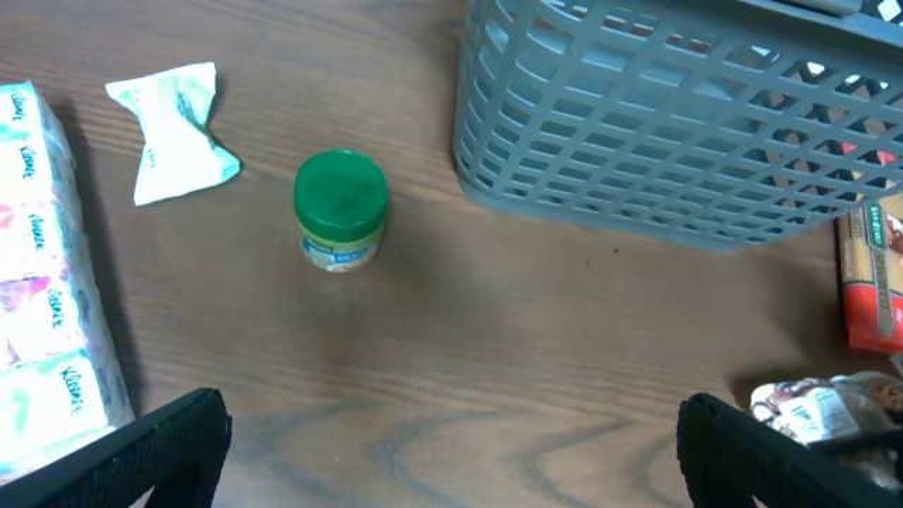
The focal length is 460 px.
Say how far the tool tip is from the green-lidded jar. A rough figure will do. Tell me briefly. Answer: Around 10 inches, I'd say.
